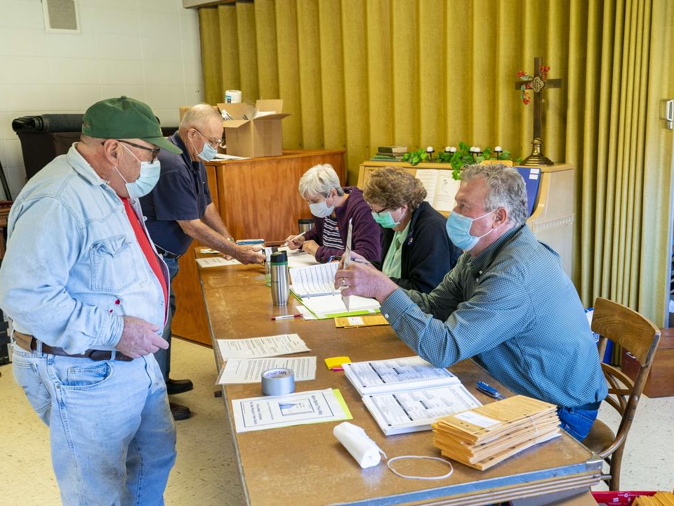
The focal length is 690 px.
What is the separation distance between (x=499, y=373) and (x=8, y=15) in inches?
211

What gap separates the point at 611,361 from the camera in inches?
175

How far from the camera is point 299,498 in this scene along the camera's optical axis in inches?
57.0

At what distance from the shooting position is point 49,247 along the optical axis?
6.12 ft

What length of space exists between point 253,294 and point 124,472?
1.14m

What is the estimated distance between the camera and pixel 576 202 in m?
4.42

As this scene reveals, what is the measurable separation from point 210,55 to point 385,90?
215 centimetres

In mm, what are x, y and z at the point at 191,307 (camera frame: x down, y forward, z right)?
(412, 5261, -1098)

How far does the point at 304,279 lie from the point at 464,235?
1.16m

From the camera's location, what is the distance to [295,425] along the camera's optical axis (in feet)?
5.84

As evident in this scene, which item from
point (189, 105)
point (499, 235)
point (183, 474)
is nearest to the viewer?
point (499, 235)

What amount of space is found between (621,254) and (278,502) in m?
3.44

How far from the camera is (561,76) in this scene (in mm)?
4344

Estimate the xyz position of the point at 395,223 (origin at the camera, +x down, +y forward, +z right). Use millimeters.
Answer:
(-136, 3204, 275)

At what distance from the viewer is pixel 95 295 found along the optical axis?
1990mm

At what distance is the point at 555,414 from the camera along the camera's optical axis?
1.68 m

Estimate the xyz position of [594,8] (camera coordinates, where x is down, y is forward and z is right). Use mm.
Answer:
(-1478, 4065, 1553)

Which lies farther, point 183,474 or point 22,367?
point 183,474

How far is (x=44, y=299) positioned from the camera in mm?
1848

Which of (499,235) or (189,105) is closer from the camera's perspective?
(499,235)

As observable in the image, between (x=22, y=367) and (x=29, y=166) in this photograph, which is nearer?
(x=22, y=367)

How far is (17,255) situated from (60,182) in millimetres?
235

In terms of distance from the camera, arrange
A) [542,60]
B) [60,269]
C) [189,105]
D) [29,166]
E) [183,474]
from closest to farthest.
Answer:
[60,269]
[183,474]
[542,60]
[29,166]
[189,105]
